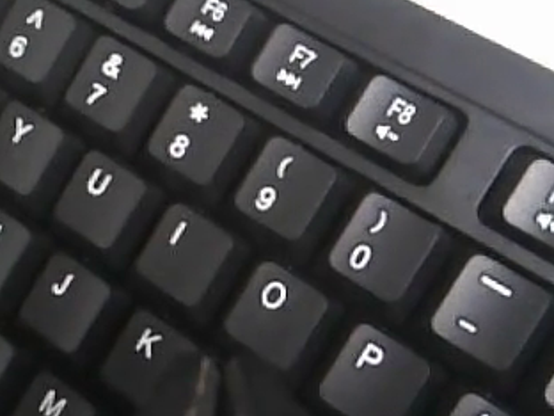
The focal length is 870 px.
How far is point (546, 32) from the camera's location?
168mm

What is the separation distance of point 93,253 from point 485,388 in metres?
0.071

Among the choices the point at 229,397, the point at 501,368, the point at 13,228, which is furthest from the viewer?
the point at 13,228

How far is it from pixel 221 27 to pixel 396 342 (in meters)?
0.062

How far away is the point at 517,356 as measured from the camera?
139 millimetres

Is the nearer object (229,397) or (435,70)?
(229,397)

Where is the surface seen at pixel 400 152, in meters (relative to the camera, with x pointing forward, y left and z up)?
(0.146, -0.020, 0.009)

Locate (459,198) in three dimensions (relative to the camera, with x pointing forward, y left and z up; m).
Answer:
(0.146, -0.030, 0.002)

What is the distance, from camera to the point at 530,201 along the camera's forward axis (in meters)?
0.141

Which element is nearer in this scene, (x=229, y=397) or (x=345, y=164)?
(x=229, y=397)

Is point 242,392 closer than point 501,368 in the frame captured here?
Yes

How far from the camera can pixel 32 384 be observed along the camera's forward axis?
0.155 m

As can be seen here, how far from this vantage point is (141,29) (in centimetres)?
16.2

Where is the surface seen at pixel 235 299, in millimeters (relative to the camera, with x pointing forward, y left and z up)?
(149, 7, -16)

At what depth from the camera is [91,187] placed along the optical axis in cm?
15.7

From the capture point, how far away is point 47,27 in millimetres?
163

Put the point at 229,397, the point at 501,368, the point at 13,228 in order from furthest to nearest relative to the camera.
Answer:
the point at 13,228, the point at 501,368, the point at 229,397

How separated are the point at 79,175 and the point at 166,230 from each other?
0.020 meters

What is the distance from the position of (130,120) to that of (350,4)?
0.044 metres

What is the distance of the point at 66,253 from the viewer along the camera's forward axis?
15.7 cm

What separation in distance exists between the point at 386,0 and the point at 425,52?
0.012 m

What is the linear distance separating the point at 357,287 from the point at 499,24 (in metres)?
0.061

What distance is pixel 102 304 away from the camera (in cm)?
15.4
